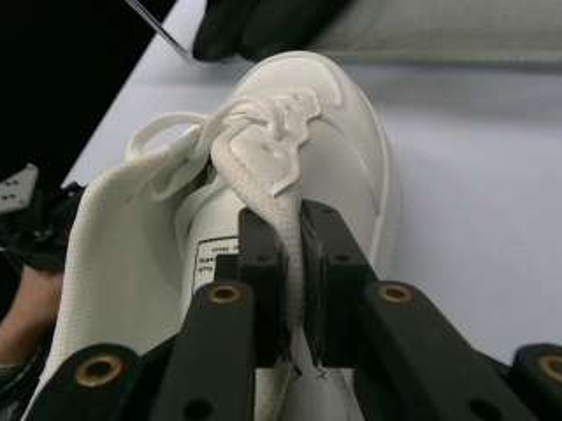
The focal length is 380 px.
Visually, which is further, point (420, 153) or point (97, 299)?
point (420, 153)

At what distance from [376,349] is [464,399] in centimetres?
1.9

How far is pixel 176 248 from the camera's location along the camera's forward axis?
0.161 meters

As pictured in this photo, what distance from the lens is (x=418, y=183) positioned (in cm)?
25.8

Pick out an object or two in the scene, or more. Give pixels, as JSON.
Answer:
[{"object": "white sneaker", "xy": [302, 149]}]

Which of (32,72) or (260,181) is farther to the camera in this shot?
(32,72)

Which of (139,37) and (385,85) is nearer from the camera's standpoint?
(385,85)

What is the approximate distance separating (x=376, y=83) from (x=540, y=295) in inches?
7.58

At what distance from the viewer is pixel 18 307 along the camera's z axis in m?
0.413

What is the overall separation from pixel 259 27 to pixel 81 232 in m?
0.334

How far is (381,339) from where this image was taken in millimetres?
65

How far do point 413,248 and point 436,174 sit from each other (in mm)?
51

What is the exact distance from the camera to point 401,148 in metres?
0.276

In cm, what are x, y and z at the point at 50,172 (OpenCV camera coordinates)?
(-75.4, -12.3, 118.8)

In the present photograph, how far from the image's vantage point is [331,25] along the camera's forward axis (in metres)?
0.371

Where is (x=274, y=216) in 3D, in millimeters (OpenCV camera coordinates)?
(-2, 2, 98)

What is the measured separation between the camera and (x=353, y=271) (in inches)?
3.09

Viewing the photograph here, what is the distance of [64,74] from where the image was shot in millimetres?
1142
